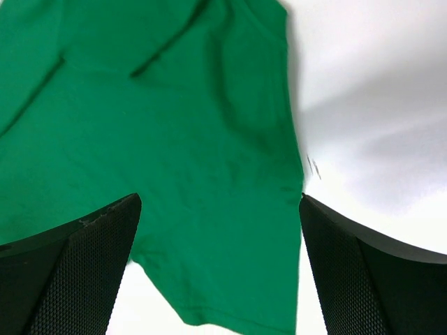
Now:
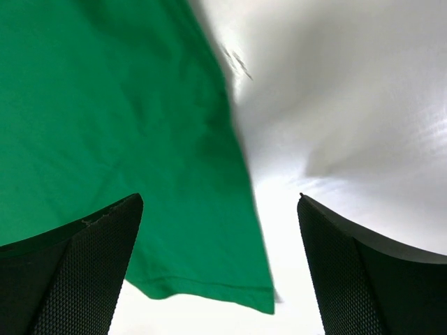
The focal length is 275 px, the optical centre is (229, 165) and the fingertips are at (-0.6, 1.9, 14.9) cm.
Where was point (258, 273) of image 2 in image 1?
[286, 318]
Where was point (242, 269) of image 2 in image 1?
[273, 312]
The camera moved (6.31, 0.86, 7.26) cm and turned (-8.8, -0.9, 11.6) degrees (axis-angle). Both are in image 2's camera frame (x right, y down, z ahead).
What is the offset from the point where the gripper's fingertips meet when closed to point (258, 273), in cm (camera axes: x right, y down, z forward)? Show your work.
Same point in image 1: (286, 318)
Lens distortion: small
Corrected for the turn = (286, 318) rotated by (8.8, 0.9, -11.6) degrees = (310, 254)
Parallax in x = 310 - 258 = 52 px
Pixels from centre = 310 - 229 = 81 px
Depth = (focal length · move right - pixels from centre · move ahead) / parallax = (275 · 6.31 - 81 · 7.26) / 52 = (1735.25 - 588.06) / 52 = 1147.19 / 52 = 22.1 cm
Right of the camera = (x - centre x) · depth / focal length = (258 - 229) · 22.1 / 275 = 2.3 cm
Down from the camera = (y - centre y) · depth / focal length = (273 - 165) · 22.1 / 275 = 8.7 cm
From the fingertips = (right, down, depth) - fingertips = (2.3, 8.7, 22.1) - (-0.6, 1.9, 14.9) = (2.9, 6.8, 7.2) cm
Is that point where the fingertips would close? no
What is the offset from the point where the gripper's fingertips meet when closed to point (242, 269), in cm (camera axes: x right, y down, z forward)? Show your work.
Same point in image 1: (273, 312)
Lens distortion: small
Corrected for the turn = (273, 312) rotated by (8.8, 0.9, -11.6) degrees = (297, 251)
Parallax in x = 297 - 242 = 55 px
Pixels from centre = 297 - 229 = 68 px
Depth = (focal length · move right - pixels from centre · move ahead) / parallax = (275 · 6.31 - 68 · 7.26) / 55 = (1735.25 - 493.68) / 55 = 1241.57 / 55 = 22.6 cm
Right of the camera = (x - centre x) · depth / focal length = (242 - 229) · 22.6 / 275 = 1.1 cm
Down from the camera = (y - centre y) · depth / focal length = (269 - 165) · 22.6 / 275 = 8.5 cm
From the fingertips = (right, down, depth) - fingertips = (1.1, 8.5, 22.6) - (-0.6, 1.9, 14.9) = (1.7, 6.6, 7.7) cm
Is that point where the fingertips would close? no
